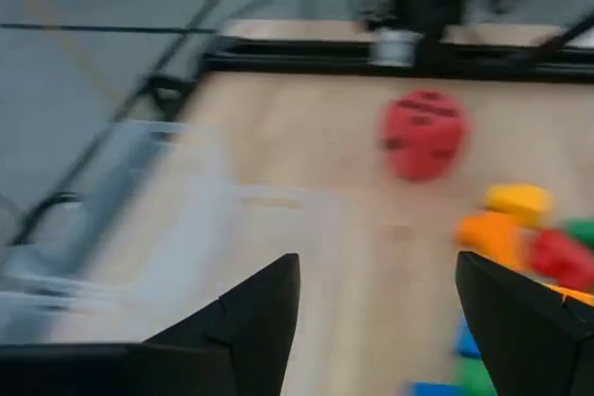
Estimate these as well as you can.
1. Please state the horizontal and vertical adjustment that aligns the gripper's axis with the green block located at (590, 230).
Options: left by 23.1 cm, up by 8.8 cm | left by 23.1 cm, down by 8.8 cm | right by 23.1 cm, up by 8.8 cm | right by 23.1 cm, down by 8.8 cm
right by 23.1 cm, down by 8.8 cm
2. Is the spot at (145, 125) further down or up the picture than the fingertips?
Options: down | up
up
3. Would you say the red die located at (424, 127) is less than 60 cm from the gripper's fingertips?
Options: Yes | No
Yes
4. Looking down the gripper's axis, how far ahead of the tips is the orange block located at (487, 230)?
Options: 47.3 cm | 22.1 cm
22.1 cm
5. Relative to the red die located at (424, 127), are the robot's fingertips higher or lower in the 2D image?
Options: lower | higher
lower
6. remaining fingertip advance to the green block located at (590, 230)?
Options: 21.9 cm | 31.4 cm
21.9 cm
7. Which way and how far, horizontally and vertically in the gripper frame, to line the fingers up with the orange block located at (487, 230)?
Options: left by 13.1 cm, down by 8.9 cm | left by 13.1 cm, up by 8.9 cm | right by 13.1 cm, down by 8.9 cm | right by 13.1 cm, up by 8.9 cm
right by 13.1 cm, down by 8.9 cm
